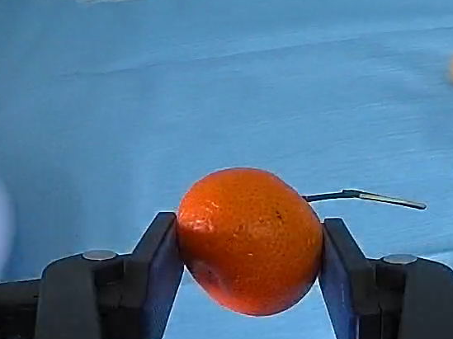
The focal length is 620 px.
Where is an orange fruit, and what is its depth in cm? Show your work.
Location: (247, 234)
Opposite edges: (202, 286), (296, 192)
Size in pixels = √((296 - 202)² + (286 - 192)²) = 133 px
Physical size ≈ 2.9 cm
Depth = focal length · physical size / size in pixels = 620 · 2.9 / 133 = 13.5 cm
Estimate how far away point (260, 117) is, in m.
0.446
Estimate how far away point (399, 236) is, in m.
0.345
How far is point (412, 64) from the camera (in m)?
0.459
